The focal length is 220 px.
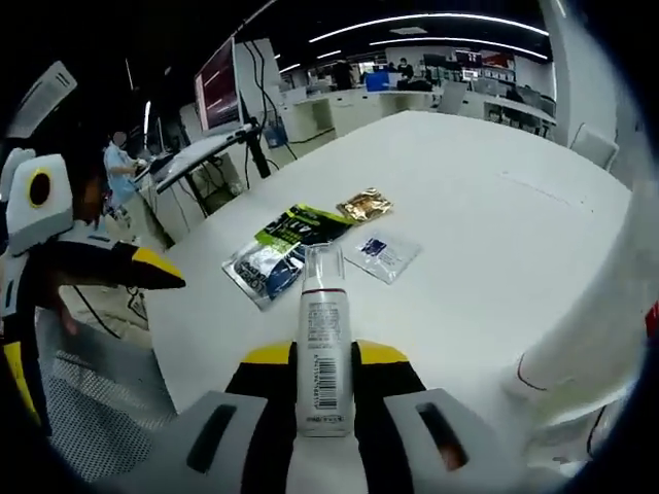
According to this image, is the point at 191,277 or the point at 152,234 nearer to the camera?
the point at 191,277

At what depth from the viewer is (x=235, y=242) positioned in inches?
12.83

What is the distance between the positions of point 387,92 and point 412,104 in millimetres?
432

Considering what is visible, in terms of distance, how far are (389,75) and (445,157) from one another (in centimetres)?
259.0

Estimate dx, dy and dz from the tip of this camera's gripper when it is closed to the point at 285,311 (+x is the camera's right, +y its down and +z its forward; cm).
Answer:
(-5.2, 0.9, 8.4)

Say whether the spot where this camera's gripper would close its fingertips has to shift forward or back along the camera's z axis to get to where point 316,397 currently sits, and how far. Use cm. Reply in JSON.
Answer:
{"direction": "back", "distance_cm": 4.4}

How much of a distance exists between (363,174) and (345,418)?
0.388 meters

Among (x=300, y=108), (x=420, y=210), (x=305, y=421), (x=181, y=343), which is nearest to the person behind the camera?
(x=305, y=421)

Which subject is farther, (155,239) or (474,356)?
(155,239)

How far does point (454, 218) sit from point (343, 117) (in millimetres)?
2791

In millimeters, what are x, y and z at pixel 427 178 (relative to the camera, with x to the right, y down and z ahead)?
(176, -121, 336)

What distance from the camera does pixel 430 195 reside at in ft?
0.981

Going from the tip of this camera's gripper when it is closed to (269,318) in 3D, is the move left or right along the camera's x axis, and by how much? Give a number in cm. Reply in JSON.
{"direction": "left", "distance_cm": 7.0}

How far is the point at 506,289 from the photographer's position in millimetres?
160

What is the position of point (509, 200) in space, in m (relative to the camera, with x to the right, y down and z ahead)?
(0.290, -0.076, 0.249)

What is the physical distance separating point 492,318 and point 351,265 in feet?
0.522

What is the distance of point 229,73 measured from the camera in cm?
35.1

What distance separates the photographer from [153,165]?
515mm

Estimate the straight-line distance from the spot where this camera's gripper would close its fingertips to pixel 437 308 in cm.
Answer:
10.0

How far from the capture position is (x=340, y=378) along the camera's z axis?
90 millimetres

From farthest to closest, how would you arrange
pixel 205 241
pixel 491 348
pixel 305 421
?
pixel 205 241
pixel 491 348
pixel 305 421

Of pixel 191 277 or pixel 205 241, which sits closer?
pixel 191 277

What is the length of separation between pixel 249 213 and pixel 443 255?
1.074ft

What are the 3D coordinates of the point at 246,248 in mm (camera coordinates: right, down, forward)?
(-115, 1, 300)

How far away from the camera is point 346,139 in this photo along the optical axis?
1.965 feet

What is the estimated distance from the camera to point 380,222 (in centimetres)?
27.9

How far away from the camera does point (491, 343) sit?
0.132m
